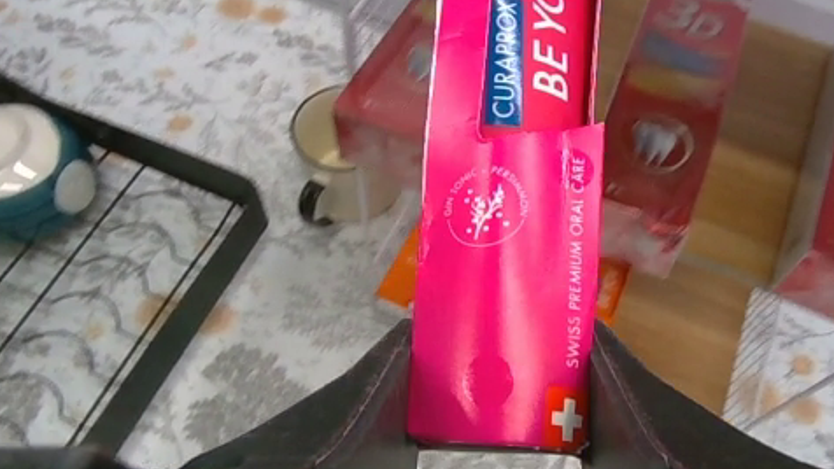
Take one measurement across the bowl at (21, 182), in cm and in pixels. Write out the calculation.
Physical span ~ 10.9 cm
Edges: (21, 104), (21, 240)
Apparent span = 240 - 104 = 136 px
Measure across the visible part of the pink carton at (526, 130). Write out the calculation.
Physical span ~ 3.4 cm
Edges: (428, 124), (601, 135)
Apparent span = sqrt((601 - 428)**2 + (135 - 124)**2) = 173 px
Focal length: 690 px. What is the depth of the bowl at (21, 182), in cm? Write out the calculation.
Depth = focal length * physical span / apparent span = 690 * 10.9 / 136 = 55.3 cm
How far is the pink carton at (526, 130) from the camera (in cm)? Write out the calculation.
Depth = focal length * physical span / apparent span = 690 * 3.4 / 173 = 13.6 cm
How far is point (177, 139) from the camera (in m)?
0.64
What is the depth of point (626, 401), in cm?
9.6
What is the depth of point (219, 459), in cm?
7.3
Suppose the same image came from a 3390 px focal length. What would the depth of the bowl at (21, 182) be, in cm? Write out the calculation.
Depth = focal length * physical span / apparent span = 3390 * 10.9 / 136 = 271.7 cm
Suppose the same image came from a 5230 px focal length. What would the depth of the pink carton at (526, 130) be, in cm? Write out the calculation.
Depth = focal length * physical span / apparent span = 5230 * 3.4 / 173 = 102.8 cm
